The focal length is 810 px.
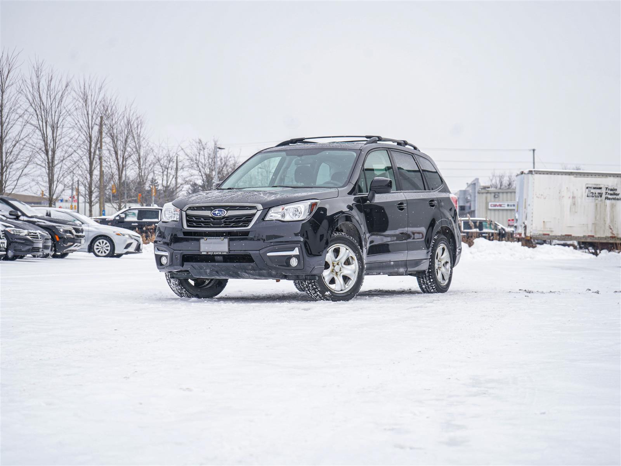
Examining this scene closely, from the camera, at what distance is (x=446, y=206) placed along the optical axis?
37.7 ft

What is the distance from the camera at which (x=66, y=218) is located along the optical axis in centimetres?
2273

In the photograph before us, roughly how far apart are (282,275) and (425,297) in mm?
2484

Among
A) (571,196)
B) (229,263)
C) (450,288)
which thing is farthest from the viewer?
(571,196)

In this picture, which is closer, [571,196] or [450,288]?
[450,288]

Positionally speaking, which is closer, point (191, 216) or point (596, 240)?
point (191, 216)

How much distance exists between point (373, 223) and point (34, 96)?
29354 millimetres

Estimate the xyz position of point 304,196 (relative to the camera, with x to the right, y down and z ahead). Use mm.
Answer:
(-65, -398, 8766)

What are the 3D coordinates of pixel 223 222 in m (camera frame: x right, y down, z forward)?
(-0.94, -0.12, 8.77)

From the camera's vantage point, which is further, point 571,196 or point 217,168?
point 217,168

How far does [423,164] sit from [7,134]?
2510 cm

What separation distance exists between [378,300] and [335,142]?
226 cm

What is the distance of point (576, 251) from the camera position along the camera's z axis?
3023cm

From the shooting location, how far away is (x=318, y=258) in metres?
8.59

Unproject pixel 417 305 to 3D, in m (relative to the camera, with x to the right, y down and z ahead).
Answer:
(1.21, 0.82, 9.15)

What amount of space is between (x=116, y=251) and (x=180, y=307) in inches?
596

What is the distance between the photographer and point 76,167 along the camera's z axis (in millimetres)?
40344

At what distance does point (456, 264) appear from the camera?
460 inches

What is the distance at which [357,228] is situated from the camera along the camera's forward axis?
9.35 metres

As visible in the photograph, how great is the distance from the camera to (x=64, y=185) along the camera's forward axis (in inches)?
1467

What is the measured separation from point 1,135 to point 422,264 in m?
25.8

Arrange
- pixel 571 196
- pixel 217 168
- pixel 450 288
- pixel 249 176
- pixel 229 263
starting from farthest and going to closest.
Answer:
pixel 217 168
pixel 571 196
pixel 450 288
pixel 249 176
pixel 229 263

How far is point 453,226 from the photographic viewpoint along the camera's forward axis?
11602mm
